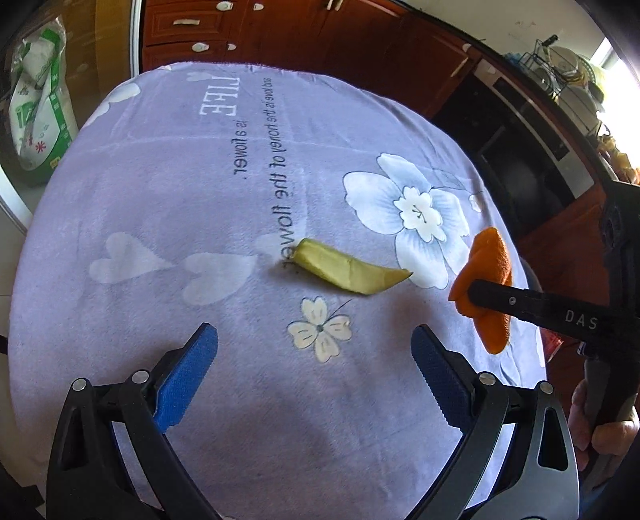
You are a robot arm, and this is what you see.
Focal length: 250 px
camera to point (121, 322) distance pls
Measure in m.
That's 0.104 metres.
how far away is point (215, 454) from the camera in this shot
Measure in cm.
Approximately 9.1 centimetres.
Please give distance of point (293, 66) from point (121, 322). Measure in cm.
~127.9 centimetres
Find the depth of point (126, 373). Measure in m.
Close to 0.093 metres.
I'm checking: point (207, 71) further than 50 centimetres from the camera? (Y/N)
N
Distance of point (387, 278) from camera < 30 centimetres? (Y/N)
Y
